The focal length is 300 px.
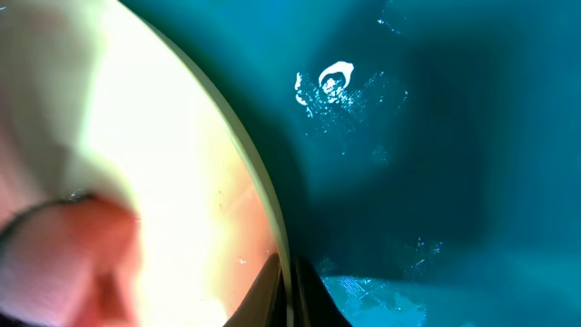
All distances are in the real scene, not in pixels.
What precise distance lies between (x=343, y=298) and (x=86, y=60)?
11.6 centimetres

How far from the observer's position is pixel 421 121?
0.07 meters

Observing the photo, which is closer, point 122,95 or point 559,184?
point 559,184

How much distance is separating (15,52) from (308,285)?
128mm

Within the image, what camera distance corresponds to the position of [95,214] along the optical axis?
4.29 inches

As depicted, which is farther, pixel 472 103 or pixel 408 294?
pixel 408 294

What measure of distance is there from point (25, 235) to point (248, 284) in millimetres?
78

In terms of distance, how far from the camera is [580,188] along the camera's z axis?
0.225 feet

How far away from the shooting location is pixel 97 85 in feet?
0.32

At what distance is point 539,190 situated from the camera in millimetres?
71

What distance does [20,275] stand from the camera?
0.10 meters

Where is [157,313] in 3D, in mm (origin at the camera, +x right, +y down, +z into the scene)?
(-55, 63, 122)

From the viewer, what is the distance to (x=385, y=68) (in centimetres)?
7.4

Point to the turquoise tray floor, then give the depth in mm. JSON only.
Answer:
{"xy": [436, 136], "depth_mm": 75}

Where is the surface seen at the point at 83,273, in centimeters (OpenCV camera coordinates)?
(-6.8, 3.7, 9.7)

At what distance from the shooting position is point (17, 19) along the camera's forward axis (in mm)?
100
